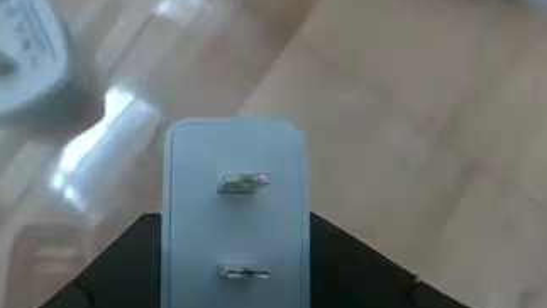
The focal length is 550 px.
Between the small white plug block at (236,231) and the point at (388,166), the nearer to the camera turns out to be the small white plug block at (236,231).
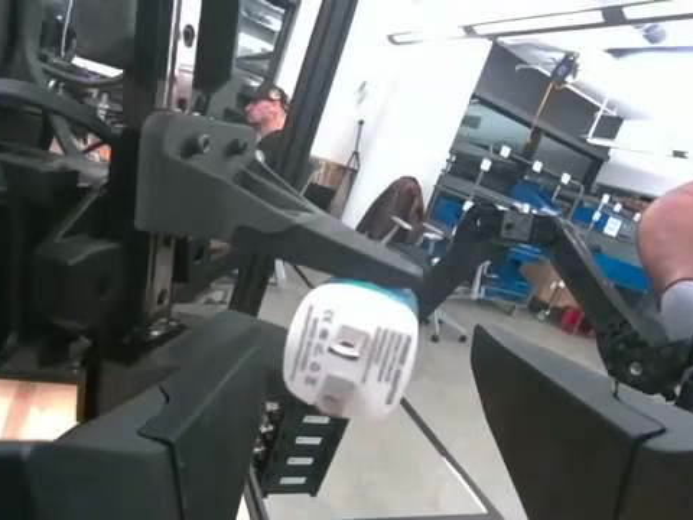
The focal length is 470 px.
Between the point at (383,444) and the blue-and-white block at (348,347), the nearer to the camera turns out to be the blue-and-white block at (348,347).
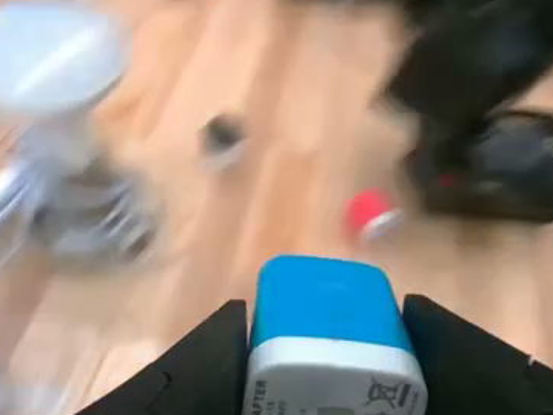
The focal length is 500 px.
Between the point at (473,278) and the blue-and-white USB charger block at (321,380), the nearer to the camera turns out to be the blue-and-white USB charger block at (321,380).
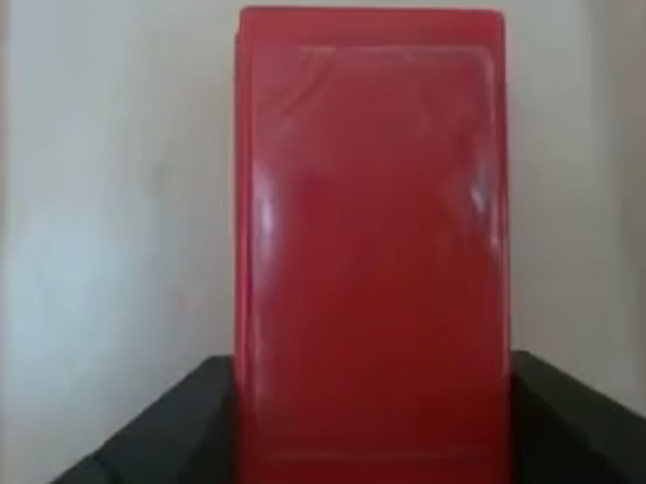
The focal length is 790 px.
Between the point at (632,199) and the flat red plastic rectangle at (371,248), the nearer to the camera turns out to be the flat red plastic rectangle at (371,248).
